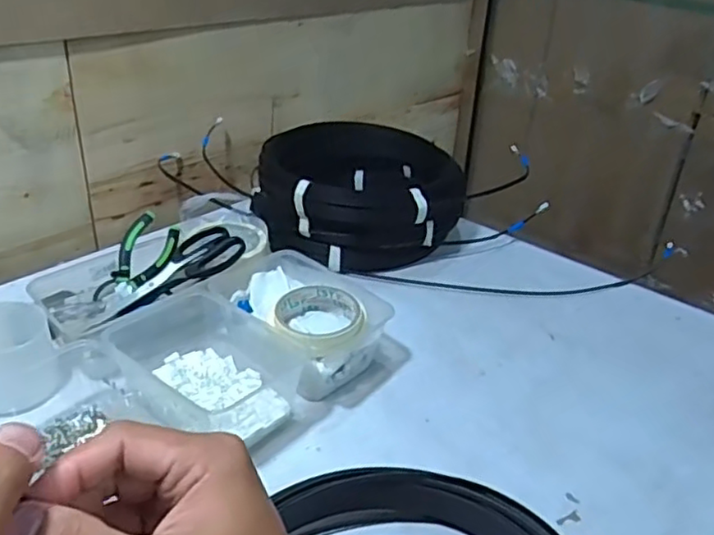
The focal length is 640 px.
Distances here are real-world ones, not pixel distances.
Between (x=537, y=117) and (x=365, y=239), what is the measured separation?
81.1cm

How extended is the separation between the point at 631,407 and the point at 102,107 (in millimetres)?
776

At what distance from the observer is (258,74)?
111.0 cm

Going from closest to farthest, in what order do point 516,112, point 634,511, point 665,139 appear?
point 634,511 → point 665,139 → point 516,112

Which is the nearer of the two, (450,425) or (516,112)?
(450,425)

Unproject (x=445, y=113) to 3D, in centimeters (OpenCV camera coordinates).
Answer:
(21.8, -38.0, 159.1)

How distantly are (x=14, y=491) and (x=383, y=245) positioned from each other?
0.623 metres

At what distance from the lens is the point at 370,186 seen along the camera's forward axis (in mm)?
1056

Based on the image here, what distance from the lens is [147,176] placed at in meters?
1.013

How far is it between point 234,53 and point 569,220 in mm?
830

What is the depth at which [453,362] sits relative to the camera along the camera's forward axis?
68.9 cm

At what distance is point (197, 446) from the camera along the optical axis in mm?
270

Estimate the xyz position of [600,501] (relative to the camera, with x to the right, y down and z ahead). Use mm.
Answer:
(201, 194, 533)

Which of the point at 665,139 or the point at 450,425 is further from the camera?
the point at 665,139

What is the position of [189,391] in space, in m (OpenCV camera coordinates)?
(-0.157, 0.116, 0.603)

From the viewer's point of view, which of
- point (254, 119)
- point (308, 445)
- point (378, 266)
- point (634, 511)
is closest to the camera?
point (634, 511)

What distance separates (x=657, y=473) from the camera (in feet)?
1.843

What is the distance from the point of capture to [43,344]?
60.8cm

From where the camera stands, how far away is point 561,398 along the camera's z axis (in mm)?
627

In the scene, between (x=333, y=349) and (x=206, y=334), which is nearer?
(x=333, y=349)

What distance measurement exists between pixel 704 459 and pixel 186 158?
85.3 cm

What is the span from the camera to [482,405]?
624 mm

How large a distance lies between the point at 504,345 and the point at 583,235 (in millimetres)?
834
